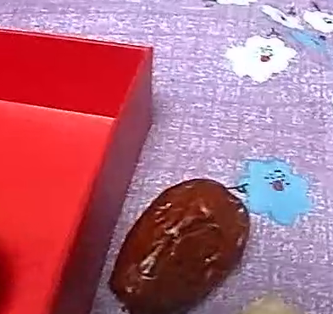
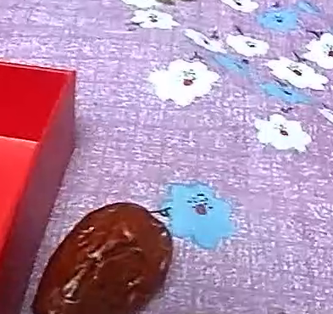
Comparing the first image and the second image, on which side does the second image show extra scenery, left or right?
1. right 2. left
1
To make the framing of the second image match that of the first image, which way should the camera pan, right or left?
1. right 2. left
2
